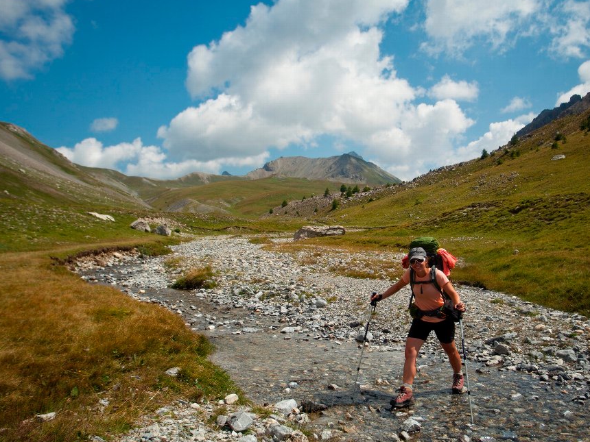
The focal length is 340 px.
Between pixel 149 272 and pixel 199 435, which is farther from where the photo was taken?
pixel 149 272

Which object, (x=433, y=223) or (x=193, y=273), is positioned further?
(x=433, y=223)

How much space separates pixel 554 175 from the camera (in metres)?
7.64

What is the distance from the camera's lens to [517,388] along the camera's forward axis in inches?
309

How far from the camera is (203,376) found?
9.29 metres

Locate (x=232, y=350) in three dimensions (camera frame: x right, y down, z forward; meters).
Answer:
(-2.14, 4.62, 12.36)

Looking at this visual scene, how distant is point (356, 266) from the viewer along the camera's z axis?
29853 millimetres

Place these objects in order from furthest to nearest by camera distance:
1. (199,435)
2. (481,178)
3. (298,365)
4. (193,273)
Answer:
1. (481,178)
2. (193,273)
3. (298,365)
4. (199,435)

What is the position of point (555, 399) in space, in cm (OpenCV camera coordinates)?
(573, 394, 693)

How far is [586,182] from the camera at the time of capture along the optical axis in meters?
5.57

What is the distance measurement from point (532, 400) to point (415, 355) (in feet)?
8.87

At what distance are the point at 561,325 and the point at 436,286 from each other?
7615 mm

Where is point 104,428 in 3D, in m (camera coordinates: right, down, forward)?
(-3.34, 3.70, 6.40)

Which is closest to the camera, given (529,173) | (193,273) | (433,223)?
(529,173)

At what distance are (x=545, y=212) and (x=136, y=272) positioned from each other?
28929 millimetres

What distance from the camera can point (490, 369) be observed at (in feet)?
30.3

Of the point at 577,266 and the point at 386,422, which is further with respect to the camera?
the point at 577,266

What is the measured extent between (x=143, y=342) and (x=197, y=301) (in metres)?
9.85

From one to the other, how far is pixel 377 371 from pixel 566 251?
32.9 ft

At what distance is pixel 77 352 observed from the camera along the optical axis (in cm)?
892

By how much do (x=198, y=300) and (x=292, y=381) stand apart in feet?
40.2

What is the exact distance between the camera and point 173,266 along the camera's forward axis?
31.8m

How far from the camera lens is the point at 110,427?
21.4 ft
